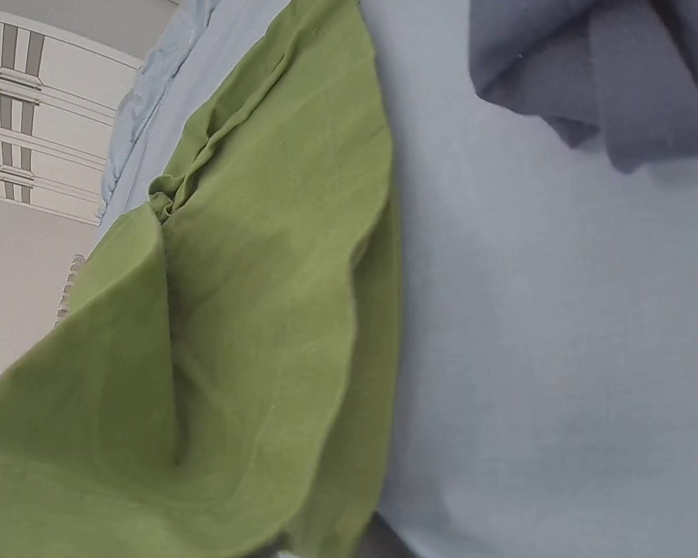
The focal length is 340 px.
camera depth of pixel x=48, y=259	2060 millimeters
nearer item, pixel x=91, y=97 vs pixel x=448, y=302	pixel x=448, y=302
pixel x=48, y=259 to pixel x=289, y=91 straight line	2995 millimeters
